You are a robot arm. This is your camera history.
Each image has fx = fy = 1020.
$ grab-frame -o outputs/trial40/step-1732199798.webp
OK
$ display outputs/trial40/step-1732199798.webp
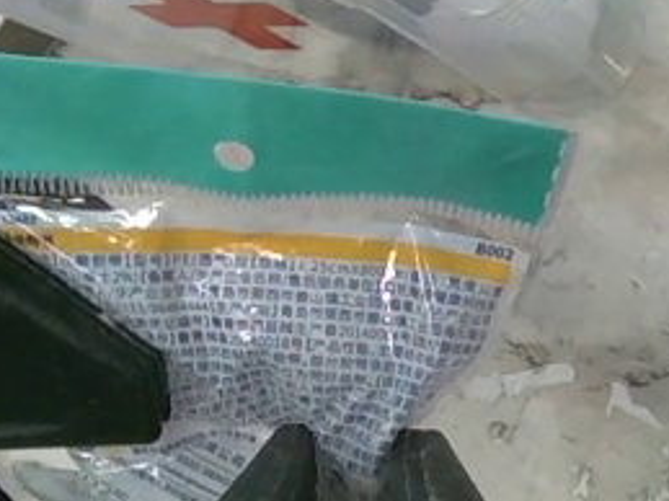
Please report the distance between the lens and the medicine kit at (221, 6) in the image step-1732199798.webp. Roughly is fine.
0.28 m.
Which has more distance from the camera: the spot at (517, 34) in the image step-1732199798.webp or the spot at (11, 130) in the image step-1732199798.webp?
The spot at (517, 34) in the image step-1732199798.webp.
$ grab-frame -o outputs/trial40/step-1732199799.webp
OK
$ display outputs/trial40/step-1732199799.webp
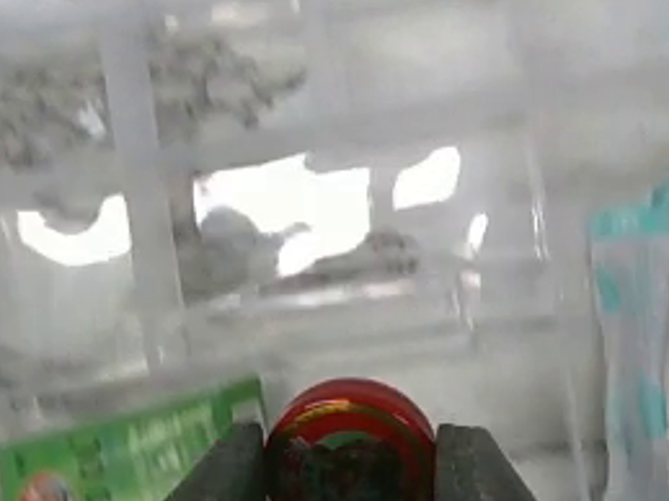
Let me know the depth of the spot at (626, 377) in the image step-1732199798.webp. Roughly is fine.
0.27 m.
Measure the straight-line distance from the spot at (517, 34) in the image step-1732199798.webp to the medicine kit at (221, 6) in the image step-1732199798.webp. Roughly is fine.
0.08 m.
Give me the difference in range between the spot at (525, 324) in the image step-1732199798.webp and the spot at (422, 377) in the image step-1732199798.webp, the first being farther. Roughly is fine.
0.15 m.
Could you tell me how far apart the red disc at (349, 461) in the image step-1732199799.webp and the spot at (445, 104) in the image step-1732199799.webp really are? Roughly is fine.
0.12 m.
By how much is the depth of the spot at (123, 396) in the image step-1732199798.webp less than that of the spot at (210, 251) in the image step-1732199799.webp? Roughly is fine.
0.11 m.
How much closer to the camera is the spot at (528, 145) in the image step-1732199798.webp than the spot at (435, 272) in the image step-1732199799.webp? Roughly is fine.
0.12 m.
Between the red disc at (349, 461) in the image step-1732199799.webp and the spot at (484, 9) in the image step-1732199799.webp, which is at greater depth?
The spot at (484, 9) in the image step-1732199799.webp.
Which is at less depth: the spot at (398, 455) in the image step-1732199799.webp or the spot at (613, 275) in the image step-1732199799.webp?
The spot at (398, 455) in the image step-1732199799.webp.
